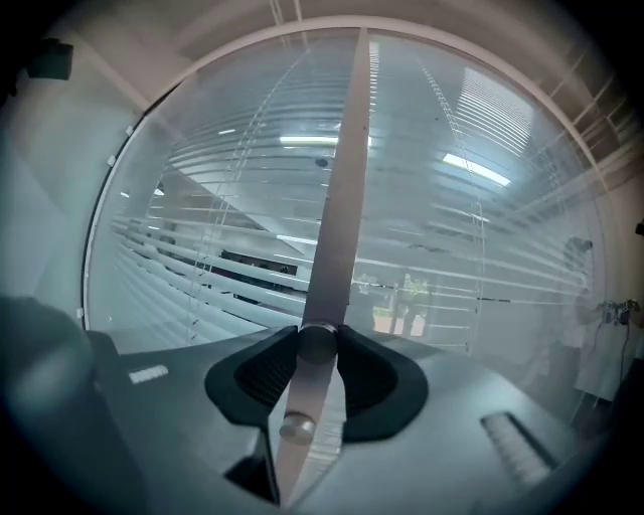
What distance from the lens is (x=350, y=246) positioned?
112mm

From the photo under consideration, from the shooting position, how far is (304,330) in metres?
0.10

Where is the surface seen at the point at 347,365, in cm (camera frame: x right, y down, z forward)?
(1.8, 7.3, 8.5)

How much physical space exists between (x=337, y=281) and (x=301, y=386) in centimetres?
9.4

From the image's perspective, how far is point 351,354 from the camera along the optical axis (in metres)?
0.08

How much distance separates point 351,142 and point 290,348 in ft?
0.59

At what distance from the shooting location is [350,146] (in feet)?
0.40

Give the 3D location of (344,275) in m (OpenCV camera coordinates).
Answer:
(0.018, 0.016, 0.110)

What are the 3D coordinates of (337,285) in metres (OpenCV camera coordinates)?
(0.013, 0.024, 0.110)

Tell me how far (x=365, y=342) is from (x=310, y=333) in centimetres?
4.1

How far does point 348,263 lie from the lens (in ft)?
0.36

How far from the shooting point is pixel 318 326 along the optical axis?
9.9 cm

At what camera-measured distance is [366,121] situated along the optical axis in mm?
131

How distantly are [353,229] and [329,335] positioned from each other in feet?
0.26

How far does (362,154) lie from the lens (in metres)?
0.12

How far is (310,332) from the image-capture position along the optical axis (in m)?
0.10
